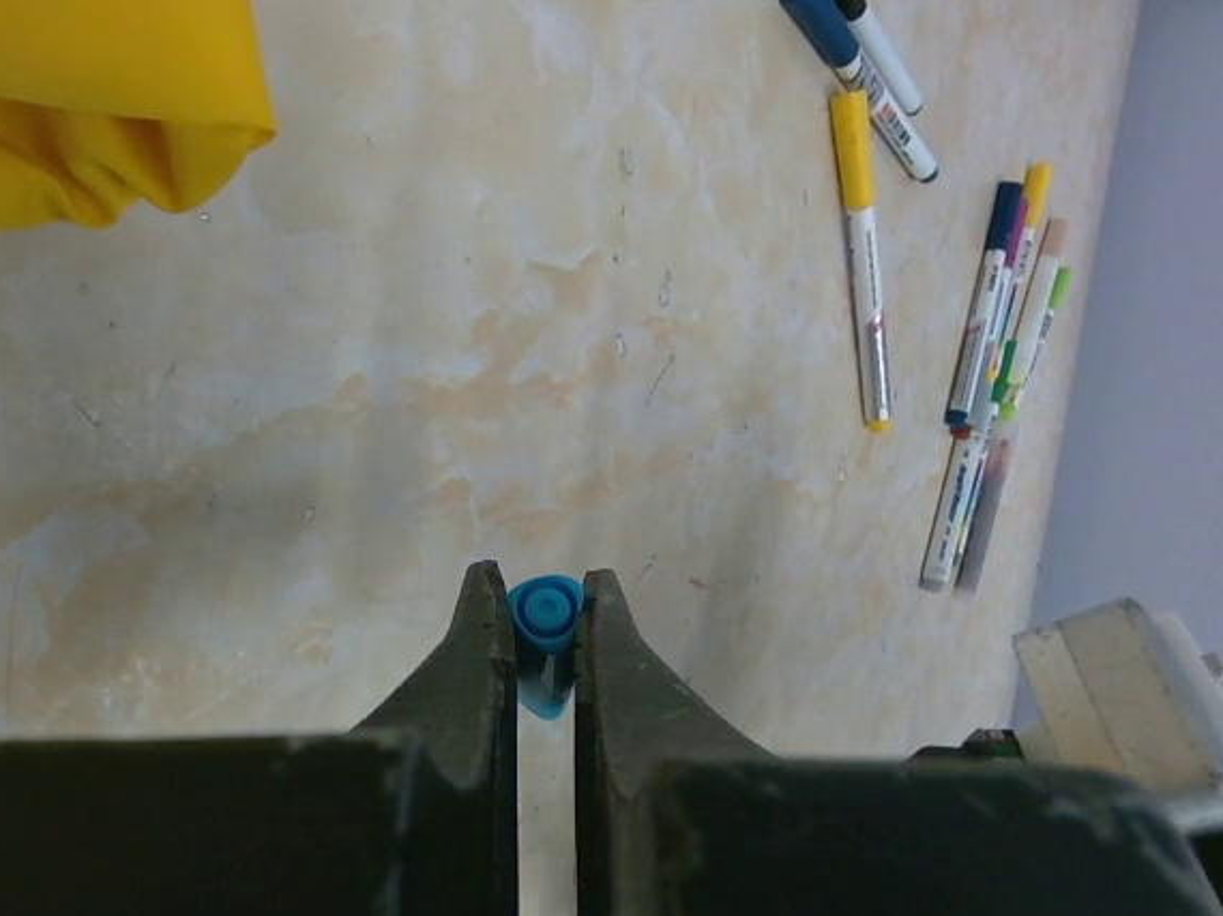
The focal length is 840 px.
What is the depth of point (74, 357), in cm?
12.8
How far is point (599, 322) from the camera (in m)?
0.22
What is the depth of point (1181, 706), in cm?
14.3
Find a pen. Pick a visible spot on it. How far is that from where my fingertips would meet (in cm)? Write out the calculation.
Where the fingertips would meet: pixel (555, 590), depth: about 14.9 cm
Pen: pixel (846, 106), depth: about 29.4 cm
Forward = object depth - fingertip depth = 29.4 - 14.9 = 14.5 cm
Right of the fingertips: about 10.4 cm
Down from the fingertips: about -15.2 cm
Total distance = sqrt(forward^2 + right^2 + down^2) = sqrt(14.5^2 + 10.4^2 + (-15.2)^2) = 23.4 cm
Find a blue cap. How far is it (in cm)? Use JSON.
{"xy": [807, 3], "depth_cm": 25.9}
